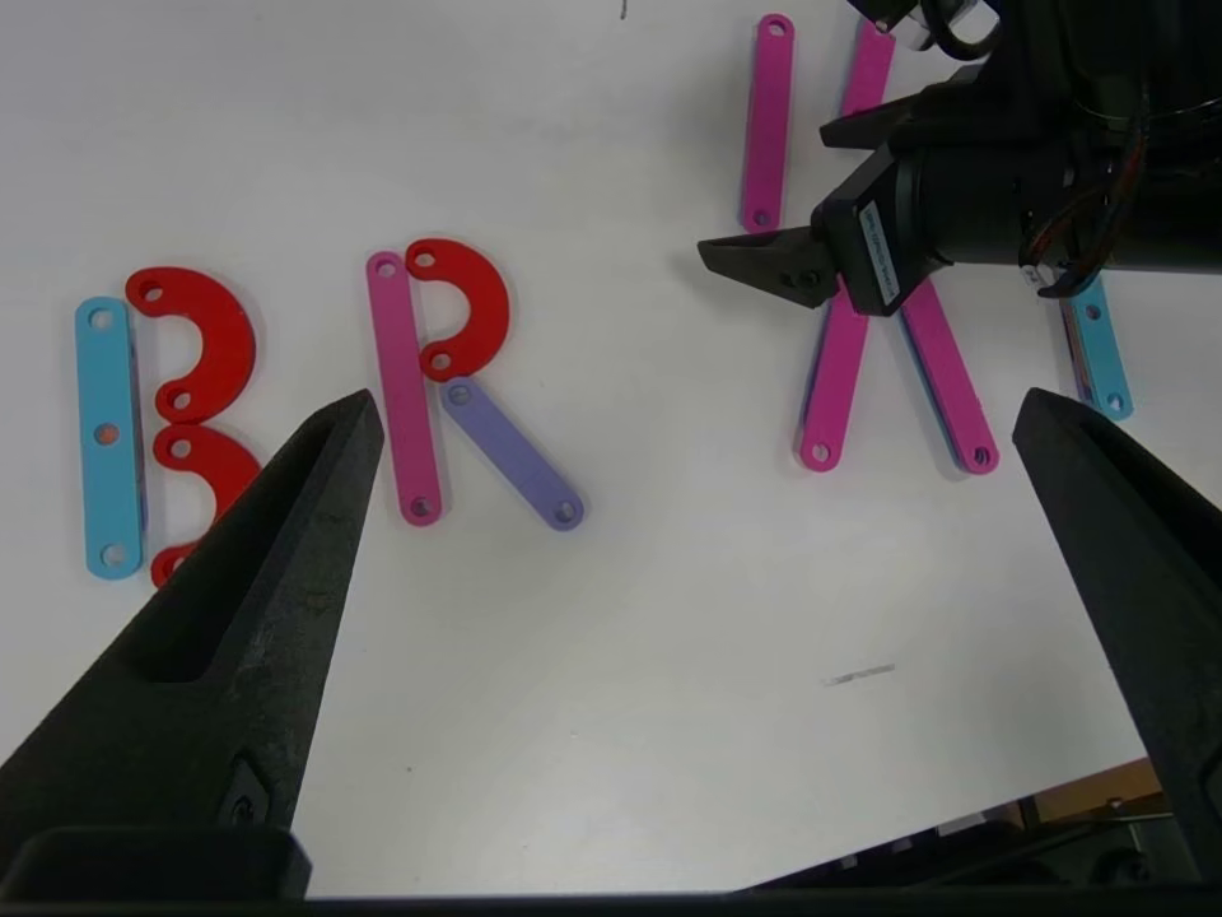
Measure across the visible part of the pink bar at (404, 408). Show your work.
Actual span: about 13.0 cm
Edges: (381, 252), (422, 525)
Span in pixels = sqrt((422 - 381)^2 + (525 - 252)^2) = 276 px
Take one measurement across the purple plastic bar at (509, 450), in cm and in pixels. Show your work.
Actual span: about 8.8 cm
Edges: (447, 382), (577, 525)
Span in pixels = sqrt((577 - 447)^2 + (525 - 382)^2) = 193 px
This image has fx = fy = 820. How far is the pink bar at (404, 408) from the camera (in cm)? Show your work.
Depth = focal length * actual span / span in pixels = 820 * 13.0 / 276 = 38.6 cm
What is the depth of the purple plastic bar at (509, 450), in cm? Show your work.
Depth = focal length * actual span / span in pixels = 820 * 8.8 / 193 = 37.4 cm
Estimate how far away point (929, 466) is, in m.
0.416
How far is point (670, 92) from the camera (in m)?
0.437
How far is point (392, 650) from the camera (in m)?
0.351
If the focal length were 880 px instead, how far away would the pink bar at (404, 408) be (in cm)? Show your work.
Depth = focal length * actual span / span in pixels = 880 * 13.0 / 276 = 41.4 cm
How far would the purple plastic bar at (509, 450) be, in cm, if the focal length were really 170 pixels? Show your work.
Depth = focal length * actual span / span in pixels = 170 * 8.8 / 193 = 7.8 cm
